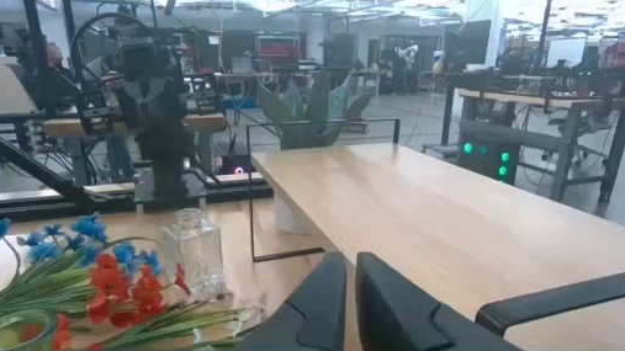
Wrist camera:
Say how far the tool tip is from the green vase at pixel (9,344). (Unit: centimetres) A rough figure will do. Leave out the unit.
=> 19
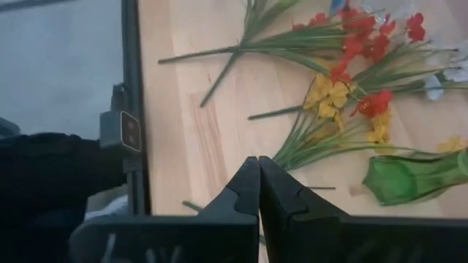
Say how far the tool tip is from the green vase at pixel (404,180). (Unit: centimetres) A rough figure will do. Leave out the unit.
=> 24
